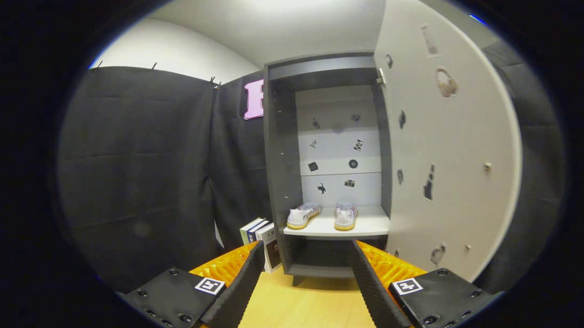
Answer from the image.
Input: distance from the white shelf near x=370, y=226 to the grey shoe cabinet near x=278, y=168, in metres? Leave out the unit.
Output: 0.353
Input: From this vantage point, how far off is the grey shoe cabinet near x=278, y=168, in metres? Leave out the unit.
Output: 0.540
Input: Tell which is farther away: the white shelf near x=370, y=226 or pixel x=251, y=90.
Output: pixel x=251, y=90
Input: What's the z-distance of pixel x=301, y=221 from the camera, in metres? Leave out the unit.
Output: 0.502
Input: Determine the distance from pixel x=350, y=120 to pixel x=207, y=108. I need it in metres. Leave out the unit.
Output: 0.893
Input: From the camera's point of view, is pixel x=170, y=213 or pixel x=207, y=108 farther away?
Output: pixel x=207, y=108
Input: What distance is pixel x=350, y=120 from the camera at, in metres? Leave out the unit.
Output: 0.691
